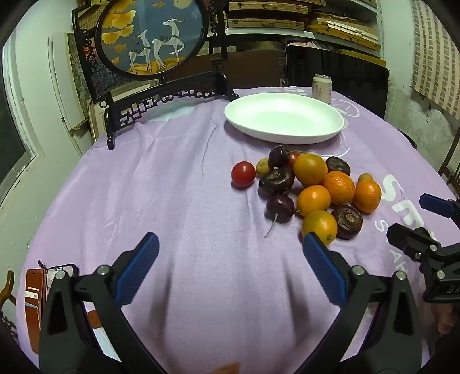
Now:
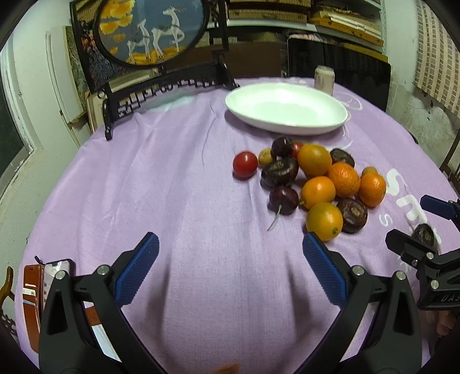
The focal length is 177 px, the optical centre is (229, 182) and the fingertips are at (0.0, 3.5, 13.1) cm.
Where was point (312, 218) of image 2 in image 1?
[307, 225]
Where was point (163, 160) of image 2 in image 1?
[164, 169]
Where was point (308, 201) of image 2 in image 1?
[303, 210]
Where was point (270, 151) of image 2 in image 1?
[268, 161]
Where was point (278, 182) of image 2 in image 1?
[274, 191]
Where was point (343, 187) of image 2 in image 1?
[338, 195]
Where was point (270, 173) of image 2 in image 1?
[266, 183]
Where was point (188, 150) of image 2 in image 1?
[188, 160]
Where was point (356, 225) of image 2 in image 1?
[351, 231]
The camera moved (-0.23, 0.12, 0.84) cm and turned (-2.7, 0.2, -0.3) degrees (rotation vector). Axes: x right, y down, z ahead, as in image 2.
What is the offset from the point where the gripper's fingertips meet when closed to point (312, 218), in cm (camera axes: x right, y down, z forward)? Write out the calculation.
In image 1: (307, 225)
Lens distortion: small
With the camera's turn undone = (307, 225) rotated by (2.7, -0.2, 0.3) degrees = (305, 217)
Shift in x = 305 - 312 = -7 px, too small to triangulate
Estimated depth: about 14.4 cm
Right of the camera: about 7.4 cm
Down from the camera: about 3.2 cm
Offset = (right, down, depth) - fingertips = (7.4, 3.2, 14.4) - (0.0, 3.5, 13.1) = (7.4, -0.3, 1.3) cm
Between the fingers? no
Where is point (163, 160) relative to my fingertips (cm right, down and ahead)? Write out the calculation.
In image 1: (164, 169)
Lens distortion: small
With the camera's turn undone = (164, 169) rotated by (2.7, -0.2, 0.3) degrees = (163, 160)
Shift in x = 163 - 163 = 0 px, too small to triangulate
Estimated depth: about 25.9 cm
Right of the camera: about -10.2 cm
Down from the camera: about -3.5 cm
Offset = (right, down, depth) - fingertips = (-10.2, -3.5, 25.9) - (0.0, 3.5, 13.1) = (-10.2, -7.0, 12.8) cm
Between the fingers? no
